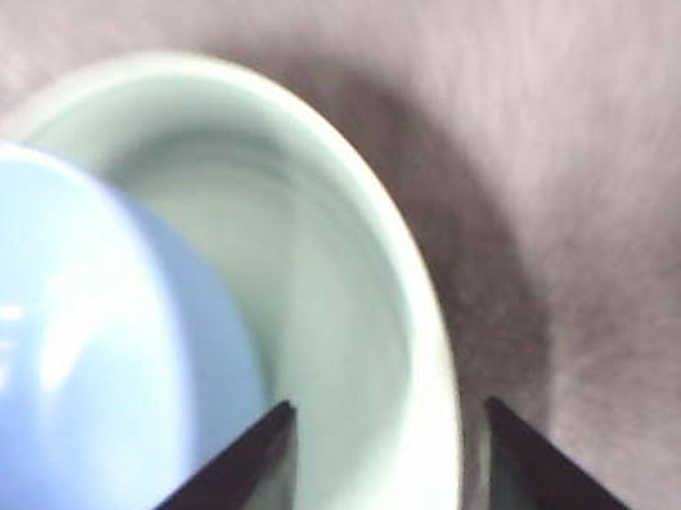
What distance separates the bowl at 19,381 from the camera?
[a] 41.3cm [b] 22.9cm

[b]

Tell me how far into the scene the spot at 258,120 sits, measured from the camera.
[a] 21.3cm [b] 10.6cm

[a]

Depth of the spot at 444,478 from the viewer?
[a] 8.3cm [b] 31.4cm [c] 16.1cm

[c]

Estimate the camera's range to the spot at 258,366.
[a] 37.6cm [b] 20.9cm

[b]

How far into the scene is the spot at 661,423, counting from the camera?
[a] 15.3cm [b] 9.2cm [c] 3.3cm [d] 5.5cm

[a]

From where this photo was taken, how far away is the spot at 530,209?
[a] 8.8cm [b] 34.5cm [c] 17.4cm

[c]

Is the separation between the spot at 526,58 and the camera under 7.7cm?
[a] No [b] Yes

[a]

